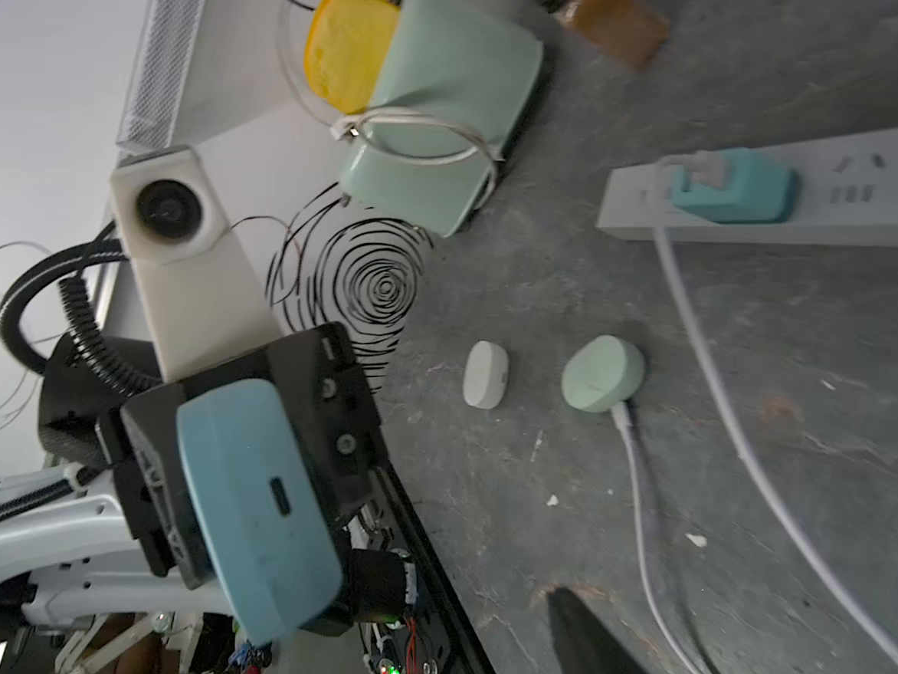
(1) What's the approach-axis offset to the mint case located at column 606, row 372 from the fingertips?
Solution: about 9.8 inches
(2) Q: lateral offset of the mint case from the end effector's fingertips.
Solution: 5.6 inches right
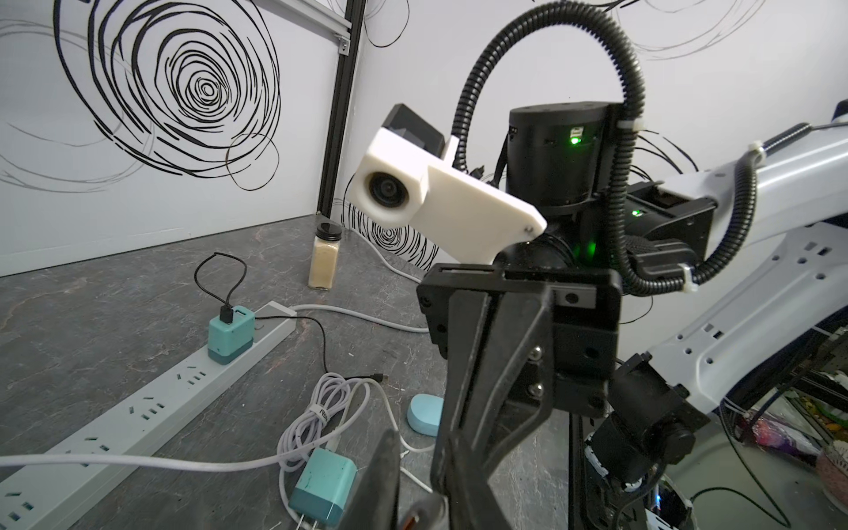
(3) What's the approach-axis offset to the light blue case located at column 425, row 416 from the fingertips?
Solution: about 7.0 inches
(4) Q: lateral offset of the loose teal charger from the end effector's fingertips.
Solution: 3.4 inches left
